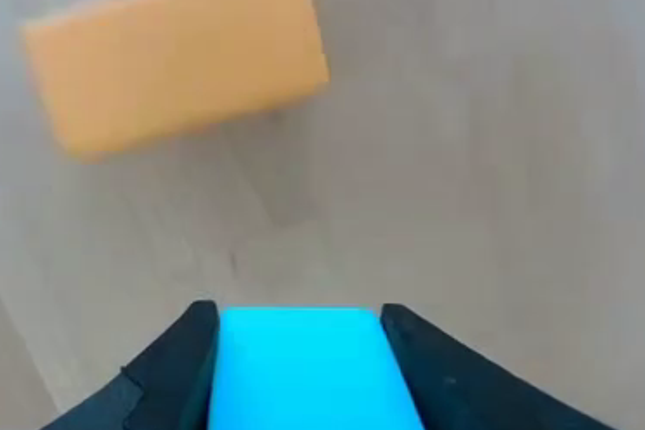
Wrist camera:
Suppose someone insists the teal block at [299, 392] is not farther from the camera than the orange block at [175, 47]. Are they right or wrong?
right
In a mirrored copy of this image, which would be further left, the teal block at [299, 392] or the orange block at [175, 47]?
the teal block
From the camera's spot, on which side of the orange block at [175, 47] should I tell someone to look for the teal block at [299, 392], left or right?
right
